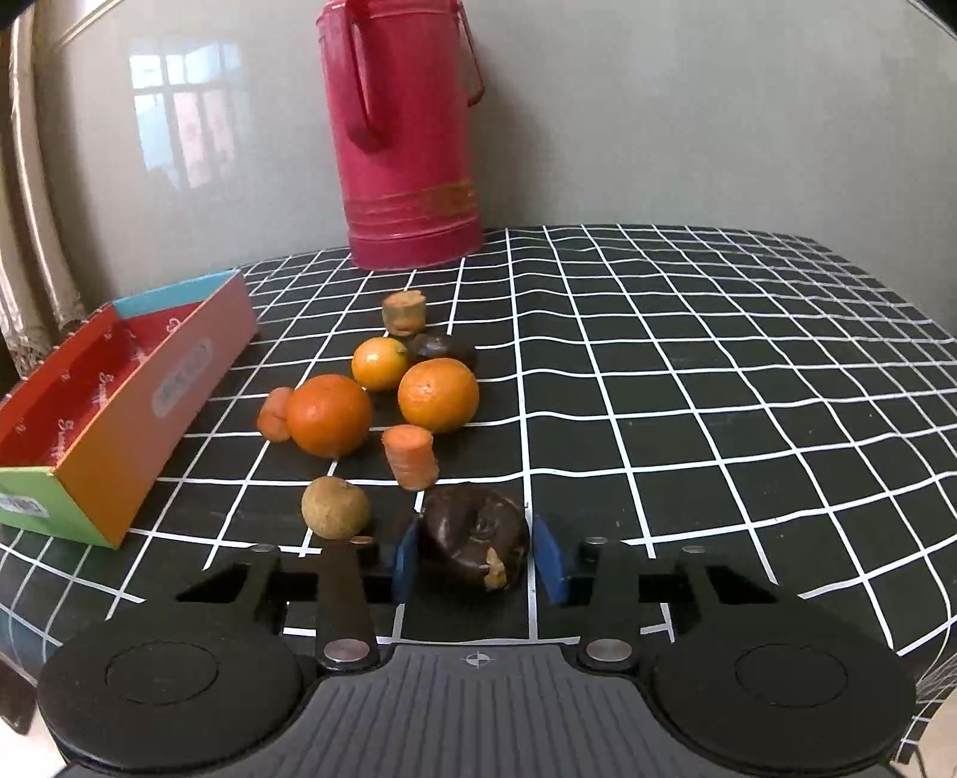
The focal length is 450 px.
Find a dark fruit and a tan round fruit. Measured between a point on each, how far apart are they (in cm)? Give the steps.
Dark fruit: at (423, 347), depth ≈ 23.3 cm
Tan round fruit: at (337, 511), depth ≈ 16.1 cm
Gap in the image plane ≈ 7.6 cm
Depth gap = 23.3 − 16.1 = 7.2 cm
Distance = √(gap in the image plane² + depth gap²) = √(7.6² + 7.2²) = 10.5 cm
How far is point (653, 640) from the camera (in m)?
0.121
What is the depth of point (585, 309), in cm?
31.8
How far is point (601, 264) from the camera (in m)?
0.393
